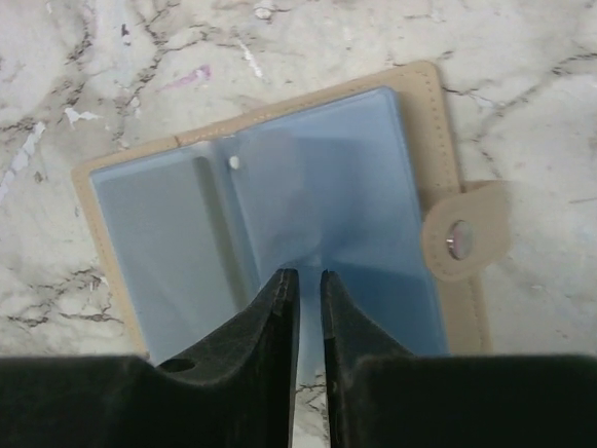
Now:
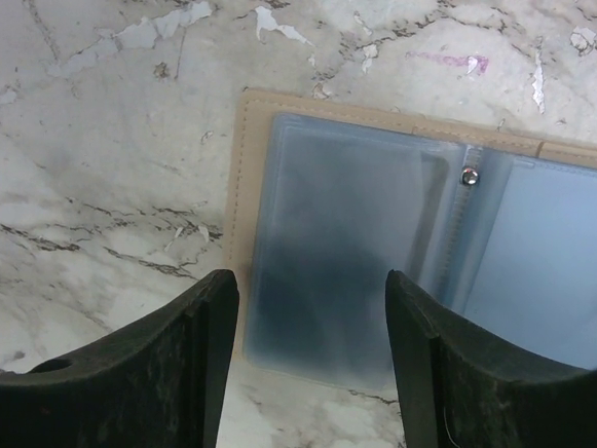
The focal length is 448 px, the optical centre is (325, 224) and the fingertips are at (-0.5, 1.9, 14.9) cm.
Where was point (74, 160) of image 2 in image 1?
[23, 257]
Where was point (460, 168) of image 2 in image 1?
[223, 157]
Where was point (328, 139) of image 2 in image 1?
[123, 176]
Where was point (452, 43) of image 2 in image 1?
[179, 67]
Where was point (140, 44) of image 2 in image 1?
[22, 166]
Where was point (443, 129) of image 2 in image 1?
[201, 134]
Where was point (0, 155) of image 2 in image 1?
out of view
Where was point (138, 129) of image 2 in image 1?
[43, 222]
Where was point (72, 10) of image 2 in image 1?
out of view
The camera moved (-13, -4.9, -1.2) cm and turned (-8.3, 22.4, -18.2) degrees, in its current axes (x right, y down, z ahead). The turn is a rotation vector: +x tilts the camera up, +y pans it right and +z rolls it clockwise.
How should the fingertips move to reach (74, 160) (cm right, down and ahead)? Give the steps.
Match in image 1: (23, 257)
Lens distortion: small
Without the rotation = (23, 257) rotated by (8.3, -22.4, 18.2) degrees = (-337, 8)
Parallax in x = -337 − 74 = -411 px
Pixels from centre = -337 − 325 = -662 px
Depth = (focal length × move right − pixels from centre × move ahead) ÷ parallax = (448 × (-13) − (-662) × (-1.2)) ÷ (-411) = (-5824 − 794.4) ÷ (-411) = -6618.4 ÷ (-411) = 16.1 cm
Right of the camera = (x − centre x) × depth ÷ focal length = (74 − 325) × 16.1 ÷ 448 = -9.0 cm
Down from the camera = (y − centre y) × depth ÷ focal length = (160 − 224) × 16.1 ÷ 448 = -2.3 cm
Offset = (right, down, depth) − fingertips = (-9.0, -2.3, 16.1) − (-0.5, 1.9, 14.9) = (-8.5, -4.2, 1.2) cm
Is that point where the fingertips would close? no
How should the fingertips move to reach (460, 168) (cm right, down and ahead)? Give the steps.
Match in image 1: (223, 157)
Lens distortion: small
Without the rotation = (223, 157) rotated by (8.3, -22.4, 18.2) degrees = (49, 2)
Parallax in x = 49 − 460 = -411 px
Pixels from centre = 49 − 325 = -276 px
Depth = (focal length × move right − pixels from centre × move ahead) ÷ parallax = (448 × (-13) − (-276) × (-1.2)) ÷ (-411) = (-5824 − 331.2) ÷ (-411) = -6155.2 ÷ (-411) = 15.0 cm
Right of the camera = (x − centre x) × depth ÷ focal length = (460 − 325) × 15.0 ÷ 448 = 4.5 cm
Down from the camera = (y − centre y) × depth ÷ focal length = (168 − 224) × 15.0 ÷ 448 = -1.9 cm
Offset = (right, down, depth) − fingertips = (4.5, -1.9, 15.0) − (-0.5, 1.9, 14.9) = (5.0, -3.8, 0.1) cm
Is that point where the fingertips would close? no
